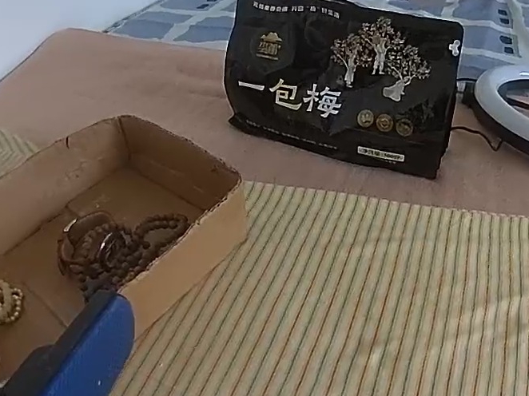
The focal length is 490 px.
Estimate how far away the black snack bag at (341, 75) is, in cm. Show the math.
Real size ≈ 15.1 cm
Edges: (326, 154), (355, 4)
Apparent size = √((355 - 326)² + (154 - 4)²) = 153 px
Distance from the camera = focal length × real size / apparent size = 490 × 15.1 / 153 = 48.4 cm
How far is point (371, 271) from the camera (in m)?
0.374
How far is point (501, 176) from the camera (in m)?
0.484
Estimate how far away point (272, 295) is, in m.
0.351
